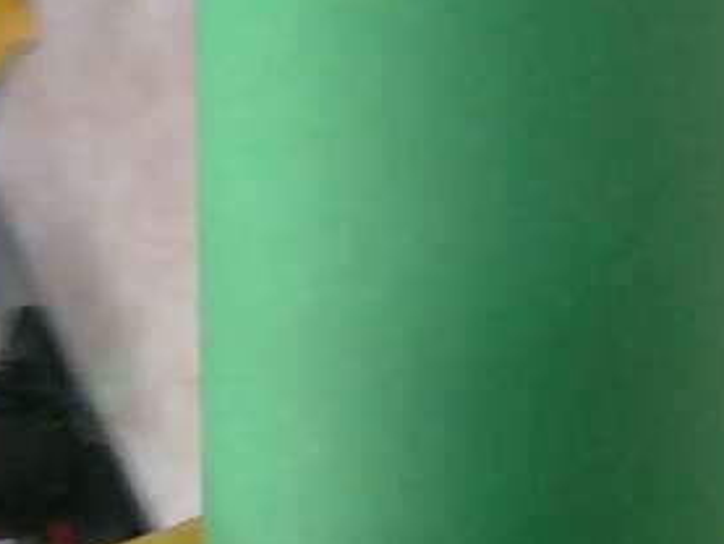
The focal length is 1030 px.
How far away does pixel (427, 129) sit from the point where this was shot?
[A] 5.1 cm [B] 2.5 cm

[A] 5.1 cm

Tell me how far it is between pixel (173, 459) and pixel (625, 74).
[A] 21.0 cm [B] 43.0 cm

[B] 43.0 cm

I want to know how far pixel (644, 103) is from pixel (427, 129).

1.2 cm.

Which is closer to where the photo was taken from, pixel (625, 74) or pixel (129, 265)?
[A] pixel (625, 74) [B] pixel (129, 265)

[A] pixel (625, 74)

